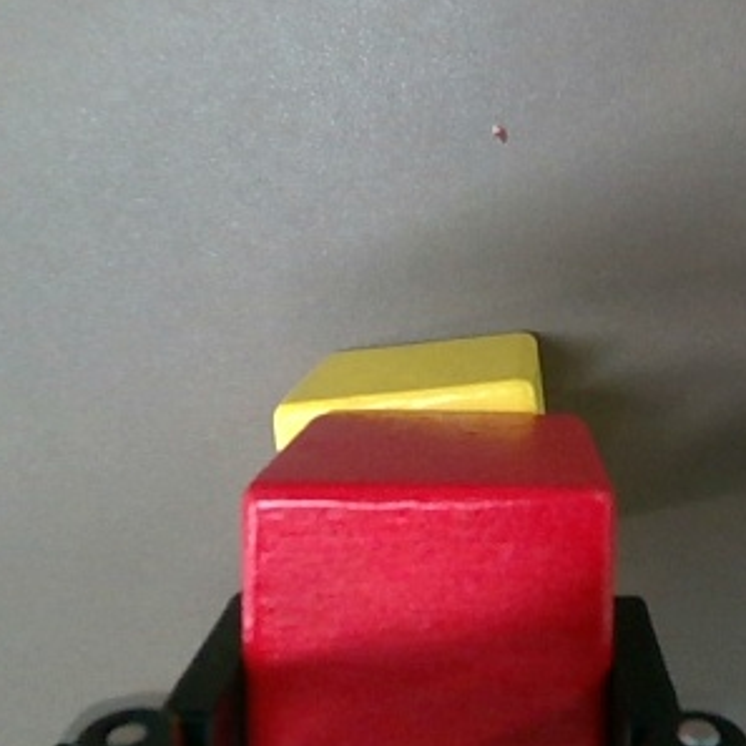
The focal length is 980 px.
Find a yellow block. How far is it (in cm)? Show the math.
Location: (410, 383)
Edges: (277, 405), (541, 368)
Size in pixels = sqrt((541 - 277)^2 + (405 - 368)^2) = 267 px
Real size: about 5.3 cm
Depth = focal length * real size / size in pixels = 980 * 5.3 / 267 = 19.5 cm
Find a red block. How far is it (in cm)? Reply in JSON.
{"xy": [428, 621], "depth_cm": 13.3}
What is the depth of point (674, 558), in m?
0.229
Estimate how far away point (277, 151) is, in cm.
22.0
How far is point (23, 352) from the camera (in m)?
0.227
